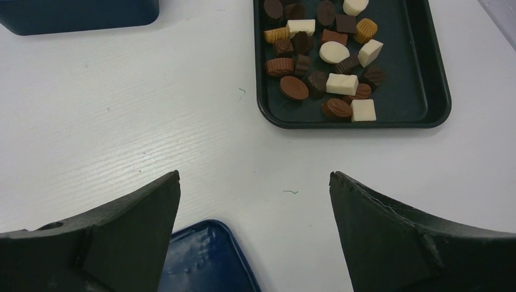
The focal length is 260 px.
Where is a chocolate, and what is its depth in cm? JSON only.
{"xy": [292, 87], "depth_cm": 31.3}
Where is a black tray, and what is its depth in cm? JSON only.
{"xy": [411, 97], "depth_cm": 34.3}
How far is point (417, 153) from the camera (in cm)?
32.5
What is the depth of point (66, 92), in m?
0.308
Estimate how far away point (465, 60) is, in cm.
36.8
